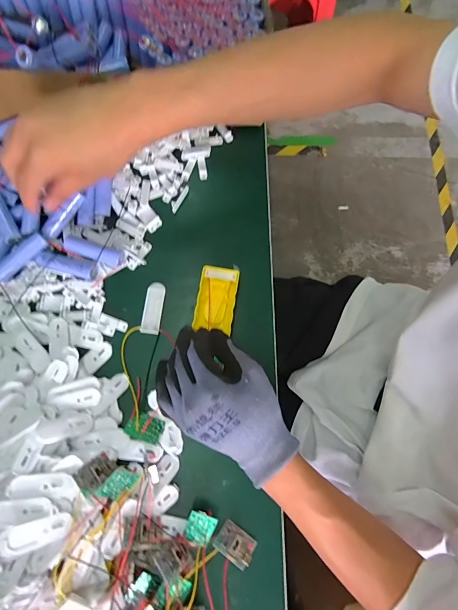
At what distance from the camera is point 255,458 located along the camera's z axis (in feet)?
0.980

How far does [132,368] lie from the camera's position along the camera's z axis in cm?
35.4

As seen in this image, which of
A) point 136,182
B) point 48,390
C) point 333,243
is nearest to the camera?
point 48,390

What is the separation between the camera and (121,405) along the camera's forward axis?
34.8 cm

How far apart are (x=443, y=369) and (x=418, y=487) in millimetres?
143

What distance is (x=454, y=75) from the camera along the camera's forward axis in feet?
0.797

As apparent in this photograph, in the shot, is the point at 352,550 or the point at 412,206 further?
the point at 412,206

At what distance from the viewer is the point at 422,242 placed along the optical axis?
1.240 m

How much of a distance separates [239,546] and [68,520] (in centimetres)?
15.8

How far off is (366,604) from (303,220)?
1128 mm

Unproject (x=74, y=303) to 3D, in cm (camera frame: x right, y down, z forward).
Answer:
(-17.2, -0.2, 36.9)

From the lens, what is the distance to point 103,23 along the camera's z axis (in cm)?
41.7

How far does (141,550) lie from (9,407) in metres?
0.180

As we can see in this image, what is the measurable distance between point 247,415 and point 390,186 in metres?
1.305

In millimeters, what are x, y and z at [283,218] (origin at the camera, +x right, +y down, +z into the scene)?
(204, -326, 1246)

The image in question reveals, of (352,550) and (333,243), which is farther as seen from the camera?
(333,243)

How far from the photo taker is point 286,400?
0.472 m

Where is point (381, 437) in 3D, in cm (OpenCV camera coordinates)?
(17.2, 15.0, 37.4)

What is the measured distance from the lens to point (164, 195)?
411 millimetres

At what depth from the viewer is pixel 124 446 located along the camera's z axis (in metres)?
0.332

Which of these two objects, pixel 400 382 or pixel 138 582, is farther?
pixel 400 382

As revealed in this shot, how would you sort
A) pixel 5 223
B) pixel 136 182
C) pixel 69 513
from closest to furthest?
pixel 69 513, pixel 5 223, pixel 136 182

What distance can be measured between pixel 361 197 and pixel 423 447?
1128 mm
